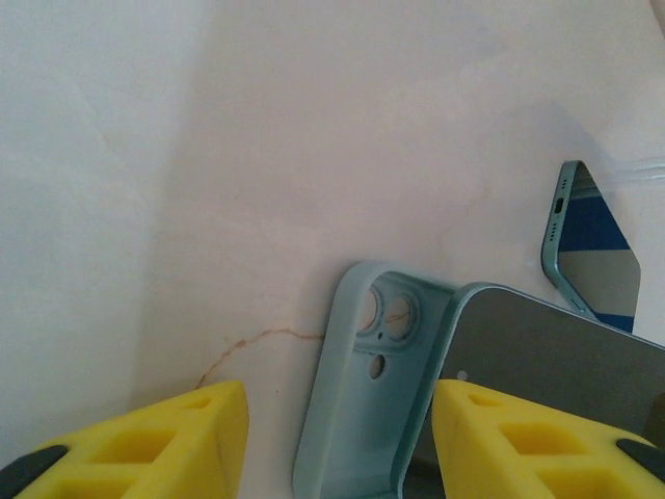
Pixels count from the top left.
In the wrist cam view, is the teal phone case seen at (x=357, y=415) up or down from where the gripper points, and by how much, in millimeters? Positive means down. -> +26
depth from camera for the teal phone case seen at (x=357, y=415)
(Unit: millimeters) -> 123
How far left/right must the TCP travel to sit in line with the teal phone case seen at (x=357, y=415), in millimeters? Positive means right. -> +6
